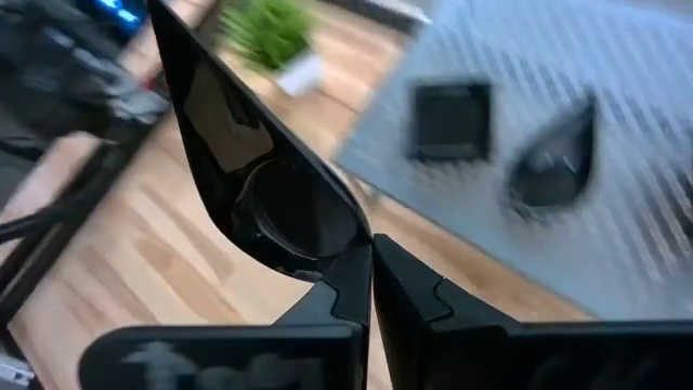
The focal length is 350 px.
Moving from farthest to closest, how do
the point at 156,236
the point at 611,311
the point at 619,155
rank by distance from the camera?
the point at 156,236
the point at 619,155
the point at 611,311

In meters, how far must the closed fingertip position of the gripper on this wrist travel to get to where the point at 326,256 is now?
0.023

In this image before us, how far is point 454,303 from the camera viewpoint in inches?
2.55

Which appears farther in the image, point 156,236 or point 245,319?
point 156,236

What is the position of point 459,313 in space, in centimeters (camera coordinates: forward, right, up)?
(6.1, 2.0, -2.1)

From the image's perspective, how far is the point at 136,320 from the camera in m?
0.500

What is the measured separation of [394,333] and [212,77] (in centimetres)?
9.7

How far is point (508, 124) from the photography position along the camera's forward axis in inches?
11.18

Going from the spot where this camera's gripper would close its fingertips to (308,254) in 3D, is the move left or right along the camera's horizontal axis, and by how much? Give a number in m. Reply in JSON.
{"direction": "left", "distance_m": 0.024}

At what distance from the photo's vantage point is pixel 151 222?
0.547 metres

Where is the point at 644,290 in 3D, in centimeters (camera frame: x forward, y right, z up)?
(22.5, 19.3, -6.4)

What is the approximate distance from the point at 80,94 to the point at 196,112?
0.461 meters

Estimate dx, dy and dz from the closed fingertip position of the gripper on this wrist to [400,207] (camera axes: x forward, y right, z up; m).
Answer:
(0.337, 0.059, -0.001)

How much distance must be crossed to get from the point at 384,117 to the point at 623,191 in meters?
0.187

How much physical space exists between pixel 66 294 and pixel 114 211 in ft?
0.470

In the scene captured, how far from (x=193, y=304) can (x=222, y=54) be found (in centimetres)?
41.3

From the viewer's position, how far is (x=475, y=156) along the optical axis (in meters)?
0.263

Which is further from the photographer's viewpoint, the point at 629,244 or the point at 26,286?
the point at 26,286

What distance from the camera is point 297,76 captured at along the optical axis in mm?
479

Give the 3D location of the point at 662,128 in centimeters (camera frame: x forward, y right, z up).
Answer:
(25.2, 22.9, 4.6)

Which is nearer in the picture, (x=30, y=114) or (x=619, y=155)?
(x=619, y=155)

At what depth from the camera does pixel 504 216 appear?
0.863ft

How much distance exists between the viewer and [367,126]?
31.9 cm

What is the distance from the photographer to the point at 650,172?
0.805ft

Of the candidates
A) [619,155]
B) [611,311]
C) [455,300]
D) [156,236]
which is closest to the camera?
[455,300]

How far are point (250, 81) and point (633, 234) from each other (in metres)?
0.534

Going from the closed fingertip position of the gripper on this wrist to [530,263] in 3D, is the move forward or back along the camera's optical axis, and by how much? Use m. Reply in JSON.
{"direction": "forward", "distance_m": 0.140}
